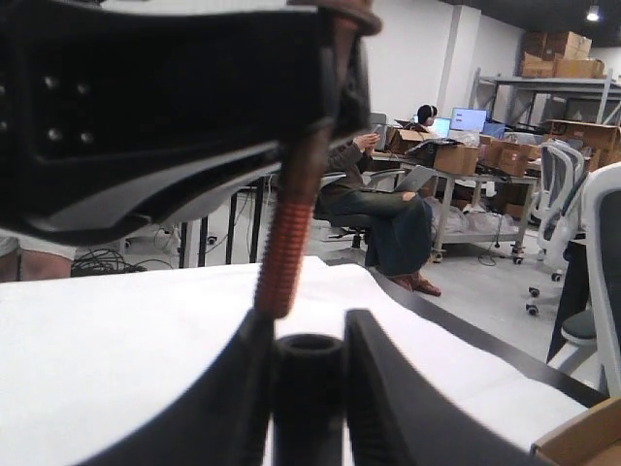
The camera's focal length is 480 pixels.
- Which one is closer up, pixel x=424, y=116 or pixel x=203, y=73?
- Pixel x=203, y=73.
- Give me the range from the camera to pixel x=83, y=426.
- 0.36 m.
- So how far away from us is pixel x=472, y=159 in this picture?
- 3.54 m.
- For pixel x=511, y=23 and pixel x=449, y=159, how much farther from the camera is the first?
- 2.65 m.
